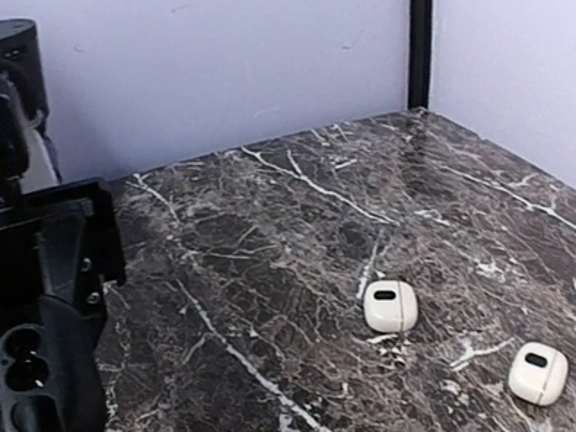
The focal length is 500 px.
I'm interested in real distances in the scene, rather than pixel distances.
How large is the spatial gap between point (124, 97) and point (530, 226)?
563 millimetres

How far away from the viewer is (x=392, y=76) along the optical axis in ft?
2.888

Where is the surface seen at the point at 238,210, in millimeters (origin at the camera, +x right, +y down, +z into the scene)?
(-58, -6, 580)

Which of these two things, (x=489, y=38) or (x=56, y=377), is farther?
(x=489, y=38)

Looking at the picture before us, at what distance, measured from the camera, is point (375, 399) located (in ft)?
1.139

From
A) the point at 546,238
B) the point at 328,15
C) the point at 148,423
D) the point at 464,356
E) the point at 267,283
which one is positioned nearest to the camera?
the point at 148,423

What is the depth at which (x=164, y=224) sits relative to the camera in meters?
0.563

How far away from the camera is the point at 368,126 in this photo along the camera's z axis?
793 millimetres

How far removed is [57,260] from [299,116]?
67.7cm

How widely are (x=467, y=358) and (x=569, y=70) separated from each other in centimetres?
45.9

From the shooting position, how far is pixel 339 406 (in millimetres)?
344

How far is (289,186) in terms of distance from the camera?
0.627 m

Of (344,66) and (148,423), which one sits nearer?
(148,423)

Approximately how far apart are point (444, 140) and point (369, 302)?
1.353 ft

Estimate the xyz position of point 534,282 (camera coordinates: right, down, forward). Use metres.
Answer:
(0.244, 0.061, 0.452)

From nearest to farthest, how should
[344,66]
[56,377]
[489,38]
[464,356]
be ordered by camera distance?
[56,377] → [464,356] → [489,38] → [344,66]

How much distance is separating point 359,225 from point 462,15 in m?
0.454

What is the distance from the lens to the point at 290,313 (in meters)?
0.431

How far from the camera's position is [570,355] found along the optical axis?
0.369 meters

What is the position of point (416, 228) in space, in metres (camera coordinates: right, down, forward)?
(0.140, 0.012, 0.536)

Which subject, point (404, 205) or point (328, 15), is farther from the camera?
point (328, 15)

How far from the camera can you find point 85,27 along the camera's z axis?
612mm

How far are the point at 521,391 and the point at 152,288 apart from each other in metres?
0.340
